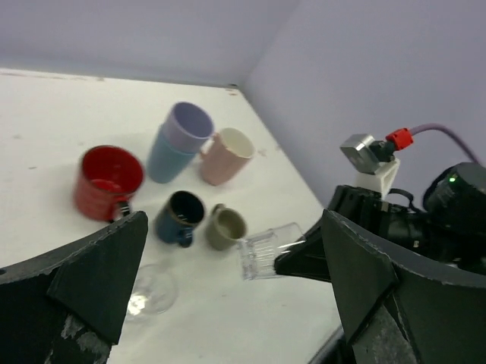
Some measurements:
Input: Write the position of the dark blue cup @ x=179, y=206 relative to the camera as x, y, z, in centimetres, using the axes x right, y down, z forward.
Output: (-11.2, 3.7, 48.6)
